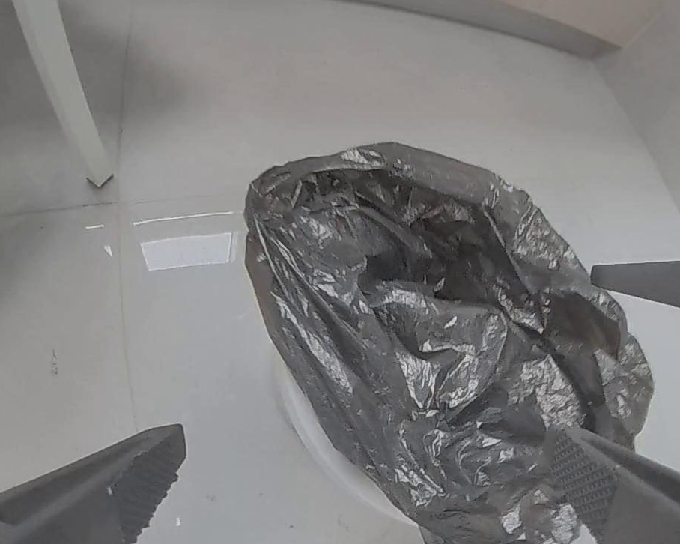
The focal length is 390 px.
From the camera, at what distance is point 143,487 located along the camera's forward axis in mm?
78

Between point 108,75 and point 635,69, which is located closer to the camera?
point 108,75

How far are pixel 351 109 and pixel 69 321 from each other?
1.616 ft

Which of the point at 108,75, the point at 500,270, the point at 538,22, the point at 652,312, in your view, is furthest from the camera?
the point at 538,22

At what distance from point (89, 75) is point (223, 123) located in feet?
0.739

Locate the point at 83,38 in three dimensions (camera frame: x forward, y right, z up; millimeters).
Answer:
(486, -414, 362)

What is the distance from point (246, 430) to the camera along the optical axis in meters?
0.388

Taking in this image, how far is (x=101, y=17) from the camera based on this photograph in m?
0.508

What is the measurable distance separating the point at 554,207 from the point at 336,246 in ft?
2.050

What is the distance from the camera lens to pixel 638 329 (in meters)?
0.622

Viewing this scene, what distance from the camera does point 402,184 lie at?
0.222 m

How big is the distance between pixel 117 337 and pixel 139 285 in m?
0.062

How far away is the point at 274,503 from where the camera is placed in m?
0.369

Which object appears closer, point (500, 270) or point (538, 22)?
point (500, 270)

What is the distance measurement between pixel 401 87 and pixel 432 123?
89 mm

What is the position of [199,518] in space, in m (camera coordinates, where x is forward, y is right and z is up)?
(0.342, -0.141, -0.247)

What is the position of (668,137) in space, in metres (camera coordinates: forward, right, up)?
(0.822, 0.909, 0.359)

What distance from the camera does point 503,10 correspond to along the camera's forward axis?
29.97 inches

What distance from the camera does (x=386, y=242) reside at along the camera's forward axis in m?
0.224

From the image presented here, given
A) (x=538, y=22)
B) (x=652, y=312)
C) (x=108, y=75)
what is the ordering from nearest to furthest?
(x=108, y=75) → (x=652, y=312) → (x=538, y=22)

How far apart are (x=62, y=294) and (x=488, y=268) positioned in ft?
1.393

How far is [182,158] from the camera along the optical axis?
473 millimetres

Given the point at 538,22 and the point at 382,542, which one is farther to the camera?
the point at 538,22
